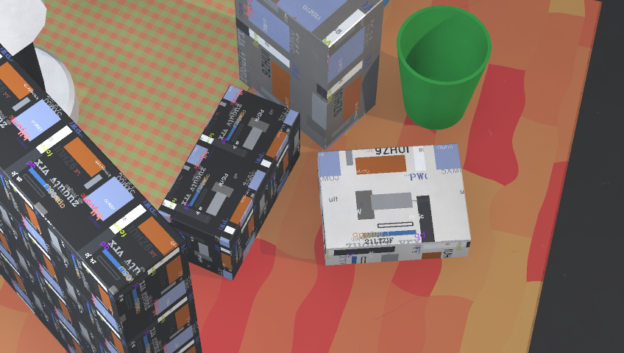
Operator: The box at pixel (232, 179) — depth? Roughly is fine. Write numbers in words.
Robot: one thousand one hundred sixty-six millimetres
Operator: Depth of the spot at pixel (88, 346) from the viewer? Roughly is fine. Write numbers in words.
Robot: one thousand sixty-five millimetres
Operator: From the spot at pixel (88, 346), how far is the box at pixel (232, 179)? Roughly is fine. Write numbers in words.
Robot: one hundred eighty-two millimetres
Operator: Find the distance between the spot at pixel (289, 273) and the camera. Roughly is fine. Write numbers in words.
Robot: one thousand two hundred six millimetres
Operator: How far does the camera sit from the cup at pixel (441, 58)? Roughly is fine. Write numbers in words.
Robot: one thousand two hundred seventy millimetres
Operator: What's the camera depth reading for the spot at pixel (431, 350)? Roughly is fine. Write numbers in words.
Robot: one thousand one hundred seventy-six millimetres
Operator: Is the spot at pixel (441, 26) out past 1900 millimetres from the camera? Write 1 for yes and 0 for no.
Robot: 0
